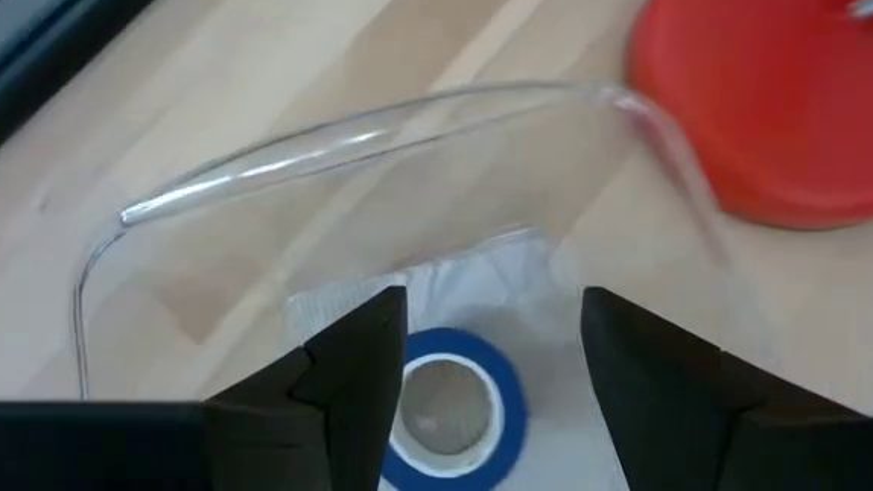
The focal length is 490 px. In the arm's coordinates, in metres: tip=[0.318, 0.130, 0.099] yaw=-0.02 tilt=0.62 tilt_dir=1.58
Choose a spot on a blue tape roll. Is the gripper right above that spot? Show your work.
Blue tape roll: pixel (440, 339)
Going straight down, the gripper lands at: (478, 331)
Gap right in the image ≈ -0.015 m
Gap up in the image ≈ -0.003 m
Image right, in the arm's axes = (cos(yaw), sin(yaw)) = (cos(-0.02), sin(-0.02)) = (1.000, -0.020)
Image up, in the arm's axes = (-sin(yaw), cos(yaw)) = (0.020, 1.000)
Move = gap right * image right + gap up * image up = -0.015 * (1.000, -0.020) + (-0.003) * (0.020, 1.000) = (-0.015, -0.003) m
Goal = tip + move = (0.318, 0.130) + (-0.015, -0.003) = (0.303, 0.127) m
Distance to move = sqrt((-0.015)^2 + (-0.003)^2) = 0.015 m
Lined up (within 0.02 m)? 0.015 < 0.02, so yes
